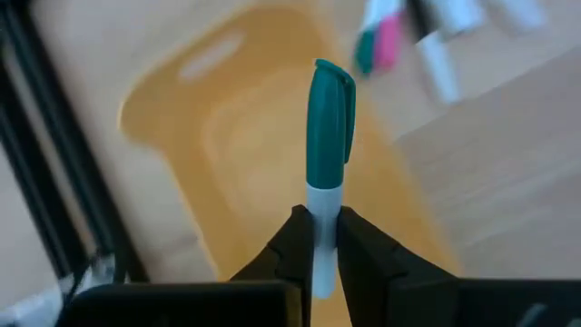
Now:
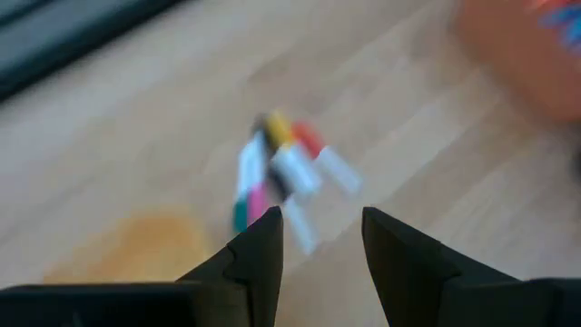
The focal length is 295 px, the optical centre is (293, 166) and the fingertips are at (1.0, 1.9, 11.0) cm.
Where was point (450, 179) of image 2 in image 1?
out of view
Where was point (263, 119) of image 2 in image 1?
out of view
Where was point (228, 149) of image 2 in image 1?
out of view
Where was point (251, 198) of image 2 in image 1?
[381, 29]
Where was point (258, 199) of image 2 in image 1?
[391, 31]
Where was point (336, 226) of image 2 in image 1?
[486, 80]
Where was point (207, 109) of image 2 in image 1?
out of view
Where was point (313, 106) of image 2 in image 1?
out of view
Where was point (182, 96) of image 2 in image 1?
out of view
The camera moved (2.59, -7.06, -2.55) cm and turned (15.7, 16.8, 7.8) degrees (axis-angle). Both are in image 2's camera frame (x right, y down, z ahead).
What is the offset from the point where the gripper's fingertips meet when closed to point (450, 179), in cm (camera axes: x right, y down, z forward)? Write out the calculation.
In image 1: out of view, so can't triangulate
Estimated depth ≈ 28.9 cm
Right of the camera ≈ 15.6 cm
Down from the camera ≈ 1.3 cm
From the fingertips = (right, down, depth) − fingertips = (15.6, 1.3, 28.9) − (1.0, 1.9, 11.0) = (14.6, -0.6, 17.9) cm
Between the fingers? no
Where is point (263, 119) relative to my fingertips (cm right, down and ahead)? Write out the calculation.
In image 1: out of view, so can't triangulate
Estimated depth ≈ 29.3 cm
Right of the camera = (x − centre x) × depth / focal length = (263 − 293) × 29.3 / 295 = -3.0 cm
Down from the camera = (y − centre y) × depth / focal length = (119 − 166) × 29.3 / 295 = -4.7 cm
From the fingertips = (right, down, depth) − fingertips = (-3.0, -4.7, 29.3) − (1.0, 1.9, 11.0) = (-4.0, -6.6, 18.3) cm
Between the fingers? no
